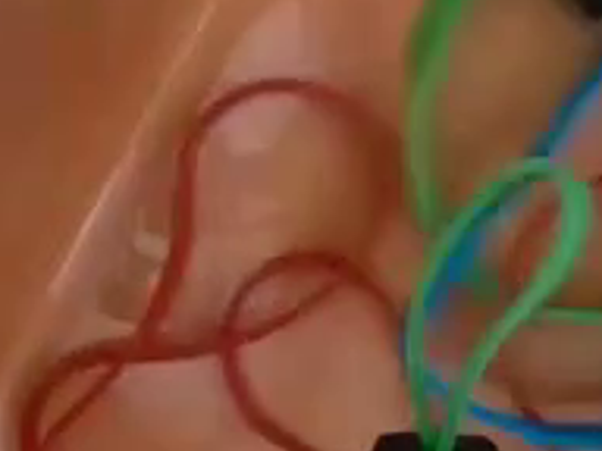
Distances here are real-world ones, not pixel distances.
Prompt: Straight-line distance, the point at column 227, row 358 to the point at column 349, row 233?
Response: About 2.6 centimetres

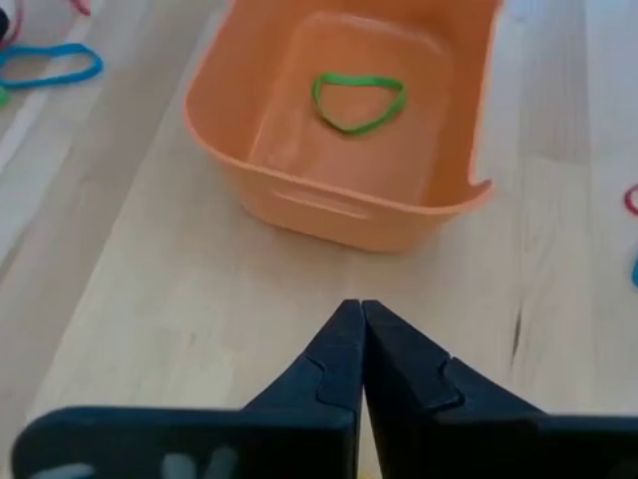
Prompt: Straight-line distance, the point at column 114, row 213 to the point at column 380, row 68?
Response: About 20.2 centimetres

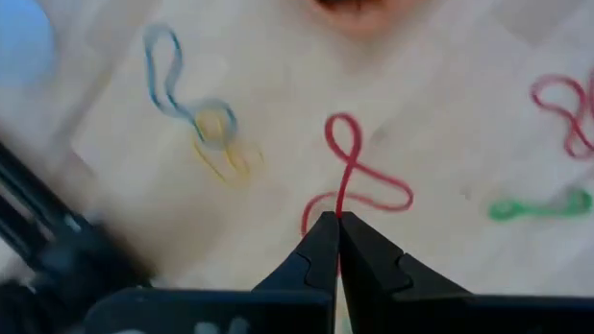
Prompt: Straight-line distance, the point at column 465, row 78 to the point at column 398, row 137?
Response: About 7.0 centimetres

